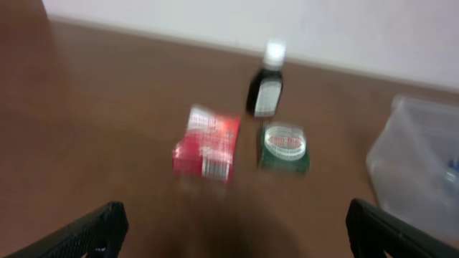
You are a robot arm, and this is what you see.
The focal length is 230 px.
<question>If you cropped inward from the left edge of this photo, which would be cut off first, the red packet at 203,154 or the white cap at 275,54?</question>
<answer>the red packet</answer>
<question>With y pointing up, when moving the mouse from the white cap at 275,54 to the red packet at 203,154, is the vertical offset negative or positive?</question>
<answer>negative</answer>
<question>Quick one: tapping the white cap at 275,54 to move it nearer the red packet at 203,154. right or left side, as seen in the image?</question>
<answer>right</answer>
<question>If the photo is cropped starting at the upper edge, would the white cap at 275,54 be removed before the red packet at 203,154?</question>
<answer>yes</answer>
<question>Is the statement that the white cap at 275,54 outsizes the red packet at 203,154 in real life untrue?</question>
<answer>yes</answer>
